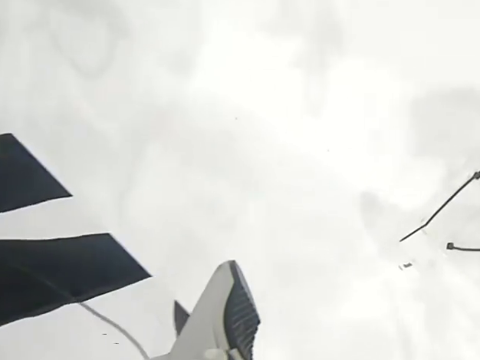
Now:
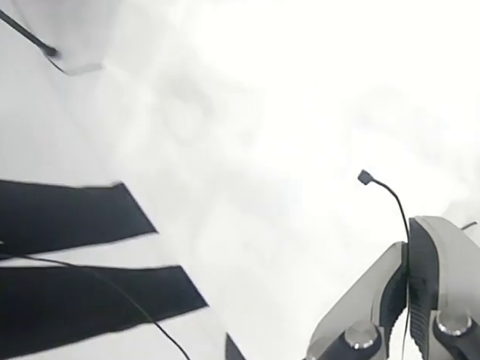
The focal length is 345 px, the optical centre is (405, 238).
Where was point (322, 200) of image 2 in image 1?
[293, 143]
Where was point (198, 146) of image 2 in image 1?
[109, 77]
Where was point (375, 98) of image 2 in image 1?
[355, 5]
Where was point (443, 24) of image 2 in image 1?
out of view
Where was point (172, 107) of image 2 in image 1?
[63, 21]
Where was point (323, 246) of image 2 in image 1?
[297, 198]
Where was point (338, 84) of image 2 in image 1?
out of view
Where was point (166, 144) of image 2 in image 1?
[62, 75]
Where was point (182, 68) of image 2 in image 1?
out of view
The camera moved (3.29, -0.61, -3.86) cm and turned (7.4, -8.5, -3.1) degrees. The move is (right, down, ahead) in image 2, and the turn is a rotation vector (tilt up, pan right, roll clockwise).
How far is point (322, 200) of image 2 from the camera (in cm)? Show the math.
In image 1: (293, 143)
Lens distortion: small
Without the rotation = (293, 143) rotated by (-7.4, 8.5, 3.1) degrees = (353, 188)
Disparity in x = 353 - 322 = 31 px
Pixels from centre = 353 - 405 = -52 px
Depth = (focal length × move right - pixels from centre × move ahead) / disparity = (345 × 3.29 - (-52) × (-3.86)) / 31 = (1135.05 - 200.72) / 31 = 934.33 / 31 = 30.1 cm
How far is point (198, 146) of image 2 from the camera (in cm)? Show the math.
In image 1: (109, 77)
Lens distortion: small
Without the rotation = (109, 77) rotated by (-7.4, 8.5, 3.1) degrees = (206, 129)
Disparity in y = 129 - 146 = -17 px
Pixels from centre = 129 - 238 = -109 px
Depth = (focal length × move down - pixels from centre × move ahead) / disparity = (345 × (-0.61) - (-109) × (-3.86)) / (-17) = (-210.45 - 420.74) / (-17) = -631.19 / (-17) = 37.1 cm
